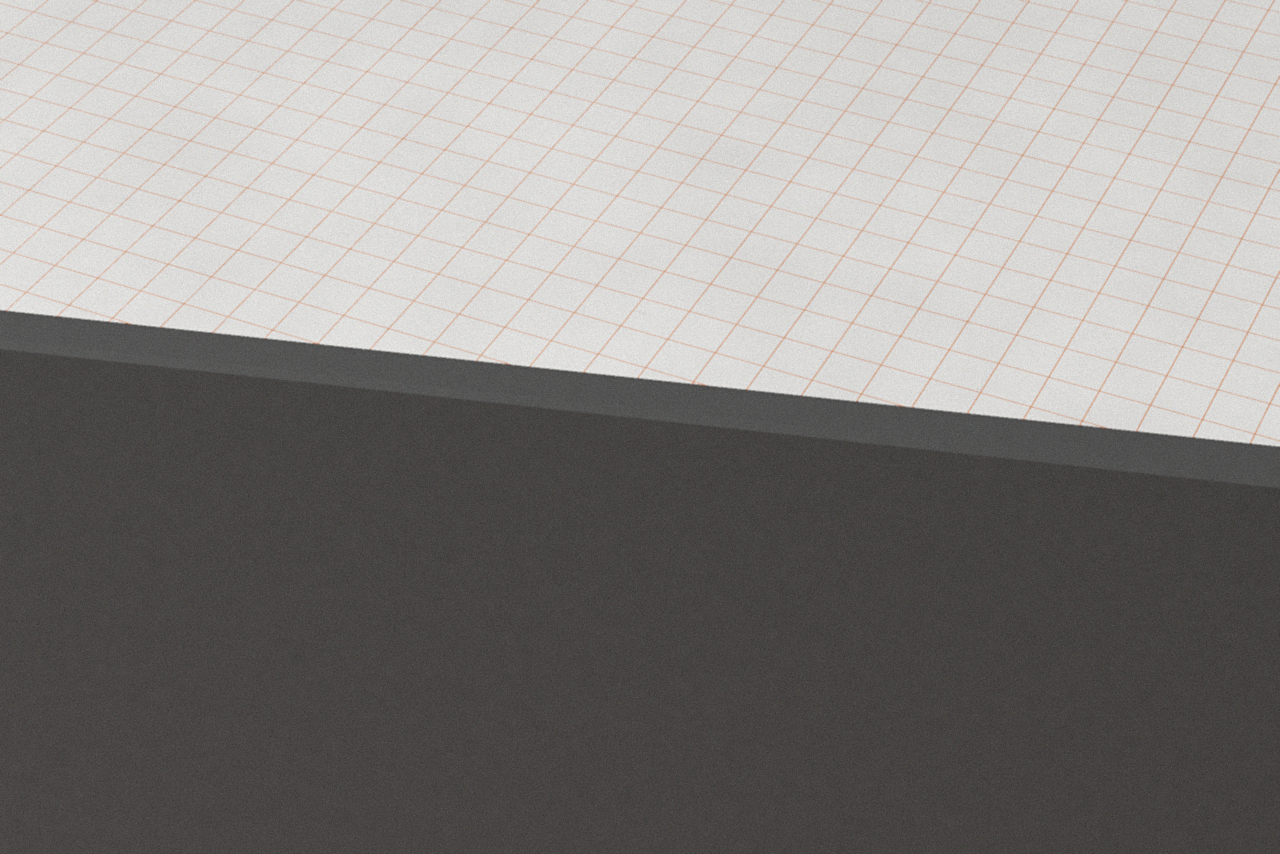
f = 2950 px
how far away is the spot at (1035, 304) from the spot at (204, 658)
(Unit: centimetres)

39.0 centimeters.

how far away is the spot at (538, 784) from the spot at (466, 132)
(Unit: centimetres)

42.6 centimeters.

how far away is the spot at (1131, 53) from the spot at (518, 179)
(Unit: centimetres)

19.9 centimeters.

